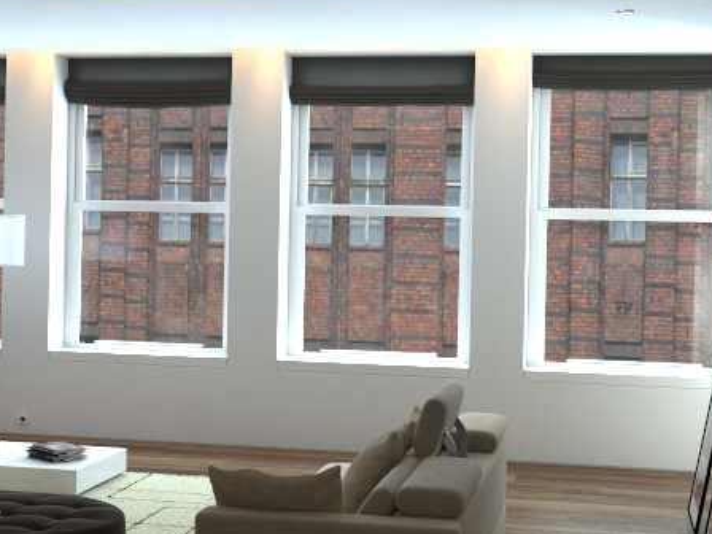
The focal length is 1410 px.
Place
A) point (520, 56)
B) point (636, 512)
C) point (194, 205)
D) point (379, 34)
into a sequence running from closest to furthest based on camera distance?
point (636, 512) < point (379, 34) < point (520, 56) < point (194, 205)

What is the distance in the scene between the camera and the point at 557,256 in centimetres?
1059

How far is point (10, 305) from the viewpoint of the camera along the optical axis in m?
11.0

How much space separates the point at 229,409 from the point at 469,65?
10.4 ft

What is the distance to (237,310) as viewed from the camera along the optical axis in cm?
1068

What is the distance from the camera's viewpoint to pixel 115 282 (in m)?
11.2

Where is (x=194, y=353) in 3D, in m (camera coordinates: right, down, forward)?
(-1.26, 0.68, 10.99)

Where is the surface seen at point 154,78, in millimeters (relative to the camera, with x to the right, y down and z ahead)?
(-1590, -1489, 11060)

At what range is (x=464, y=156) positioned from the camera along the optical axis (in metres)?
10.7

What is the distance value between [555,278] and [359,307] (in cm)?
150

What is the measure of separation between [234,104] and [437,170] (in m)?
1.63

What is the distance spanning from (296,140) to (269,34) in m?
1.45

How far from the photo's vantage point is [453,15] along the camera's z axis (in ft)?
28.3

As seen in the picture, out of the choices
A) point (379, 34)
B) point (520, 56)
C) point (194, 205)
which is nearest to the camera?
point (379, 34)

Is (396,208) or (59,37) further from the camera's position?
(396,208)

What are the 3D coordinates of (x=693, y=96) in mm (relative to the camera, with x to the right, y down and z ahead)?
(2476, -1256, 10426)

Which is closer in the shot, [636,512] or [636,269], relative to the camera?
[636,512]

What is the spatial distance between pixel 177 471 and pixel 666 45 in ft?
14.7

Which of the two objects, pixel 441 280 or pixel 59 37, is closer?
pixel 59 37

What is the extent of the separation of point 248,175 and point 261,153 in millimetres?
194

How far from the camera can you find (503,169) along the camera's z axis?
10311mm

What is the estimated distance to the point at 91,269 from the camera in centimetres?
1124

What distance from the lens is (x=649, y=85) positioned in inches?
407
